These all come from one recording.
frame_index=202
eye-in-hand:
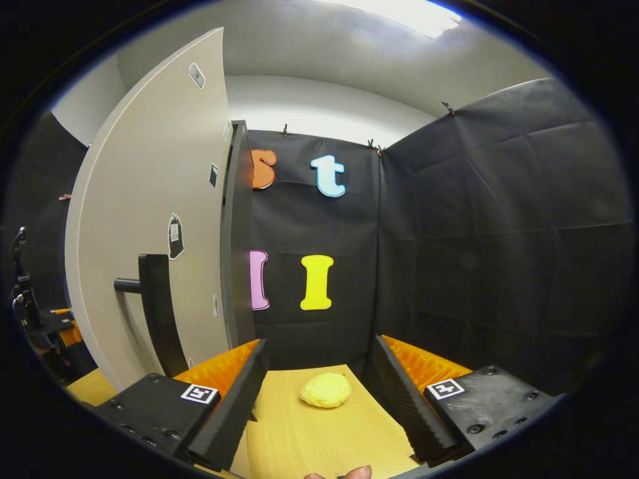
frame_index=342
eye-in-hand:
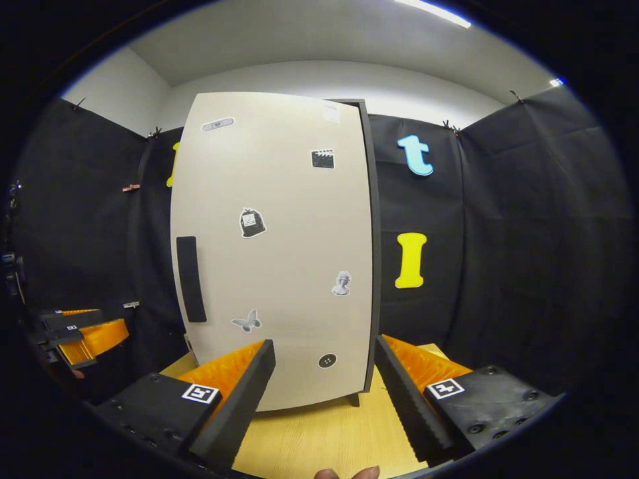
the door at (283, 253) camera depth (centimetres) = 29.8
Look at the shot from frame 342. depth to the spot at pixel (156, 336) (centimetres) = 75.9
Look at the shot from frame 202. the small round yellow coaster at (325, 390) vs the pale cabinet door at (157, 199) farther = small round yellow coaster
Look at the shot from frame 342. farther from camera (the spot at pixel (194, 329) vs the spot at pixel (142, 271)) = spot at pixel (142, 271)
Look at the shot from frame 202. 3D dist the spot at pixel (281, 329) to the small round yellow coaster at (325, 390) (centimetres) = 41.2
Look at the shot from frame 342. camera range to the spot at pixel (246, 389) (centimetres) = 7.6
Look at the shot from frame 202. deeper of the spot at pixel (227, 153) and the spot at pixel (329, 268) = spot at pixel (329, 268)
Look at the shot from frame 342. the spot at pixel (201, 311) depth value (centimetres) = 24.1
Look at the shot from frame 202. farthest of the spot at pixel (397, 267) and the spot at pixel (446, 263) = spot at pixel (397, 267)
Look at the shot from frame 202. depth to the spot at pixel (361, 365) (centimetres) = 92.3
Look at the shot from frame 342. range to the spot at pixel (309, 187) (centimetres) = 31.4
